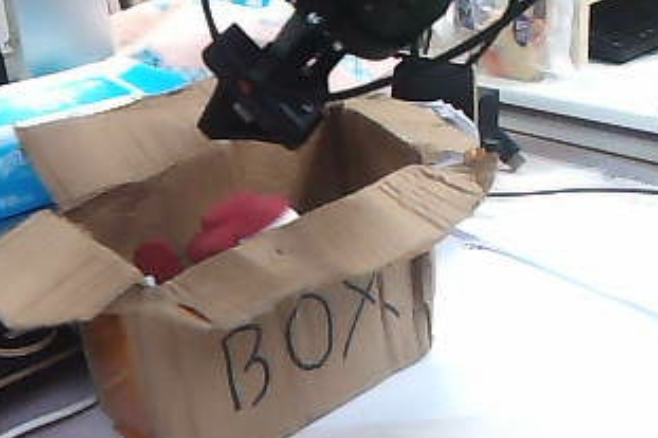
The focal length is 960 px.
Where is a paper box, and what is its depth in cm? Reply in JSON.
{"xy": [218, 360], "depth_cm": 49.9}
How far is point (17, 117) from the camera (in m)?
0.587
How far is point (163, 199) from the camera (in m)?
0.569
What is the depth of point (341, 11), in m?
0.416
